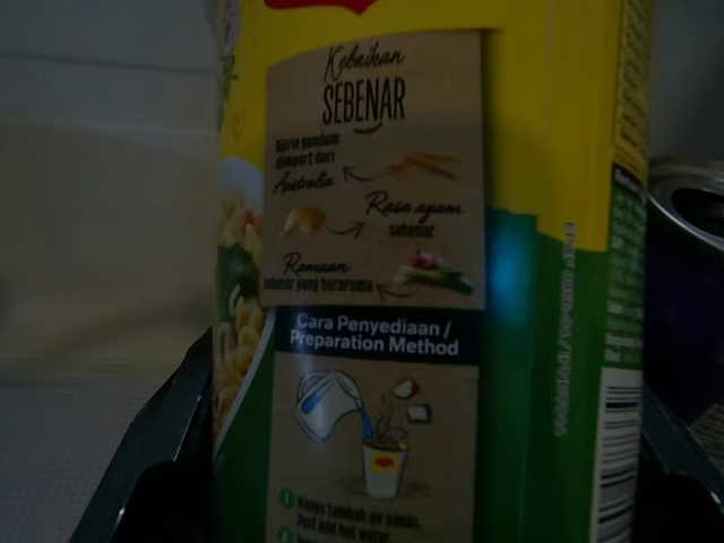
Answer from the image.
Give me the range from the camera to point (630, 454). I need it in inches. 2.5 inches
What's the distance from my viewpoint to point (293, 260)? I need it in inches. 2.5 inches
If you measured straight from point (250, 34) to point (289, 71) with a ruler, what would you get? I need it in inches. 0.3 inches
Where along the depth axis is point (482, 200), counting from the camera? I need it in inches. 2.3 inches
Distance of point (482, 200) relative to point (132, 467)? I need it in inches. 2.4 inches
